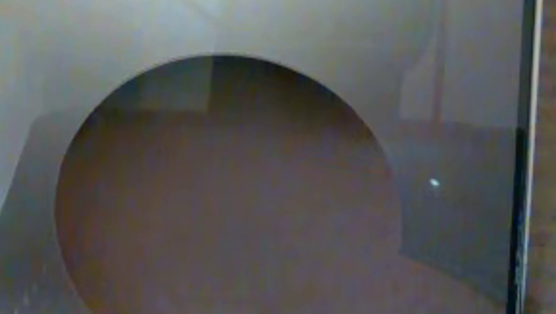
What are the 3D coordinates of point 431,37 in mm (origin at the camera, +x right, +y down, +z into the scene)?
(18, -14, 75)

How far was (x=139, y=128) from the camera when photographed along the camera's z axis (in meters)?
0.08

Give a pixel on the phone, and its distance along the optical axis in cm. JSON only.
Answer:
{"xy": [220, 151], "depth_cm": 8.0}

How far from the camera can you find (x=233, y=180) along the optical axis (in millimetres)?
81

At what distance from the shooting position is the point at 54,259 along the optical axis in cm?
8.4

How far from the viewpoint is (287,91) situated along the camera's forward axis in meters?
0.08

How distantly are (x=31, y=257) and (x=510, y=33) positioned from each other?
2.68 inches

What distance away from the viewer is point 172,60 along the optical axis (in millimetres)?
76

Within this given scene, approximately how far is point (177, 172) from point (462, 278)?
0.04 m

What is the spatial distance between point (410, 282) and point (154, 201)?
0.04 meters

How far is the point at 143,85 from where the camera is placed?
0.08m

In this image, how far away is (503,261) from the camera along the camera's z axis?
8.3 cm

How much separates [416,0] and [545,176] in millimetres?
35

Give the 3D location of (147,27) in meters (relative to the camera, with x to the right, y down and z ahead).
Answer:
(-0.016, -0.016, 0.075)

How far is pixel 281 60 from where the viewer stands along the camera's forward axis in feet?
0.25
